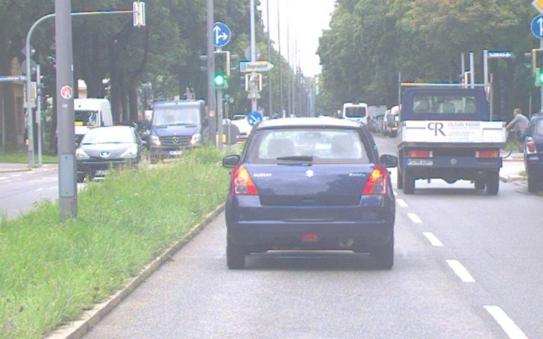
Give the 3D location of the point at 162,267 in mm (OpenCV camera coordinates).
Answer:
(-989, 885, 21361)

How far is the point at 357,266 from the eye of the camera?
23.7 metres

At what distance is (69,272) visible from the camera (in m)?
17.5

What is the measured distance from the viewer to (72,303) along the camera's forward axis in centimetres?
1542

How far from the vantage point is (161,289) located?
66.2 feet

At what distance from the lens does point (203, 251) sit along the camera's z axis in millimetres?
26042

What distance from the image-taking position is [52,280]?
664 inches

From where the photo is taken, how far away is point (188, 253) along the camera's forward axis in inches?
958

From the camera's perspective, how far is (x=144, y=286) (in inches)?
753

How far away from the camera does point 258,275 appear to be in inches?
877
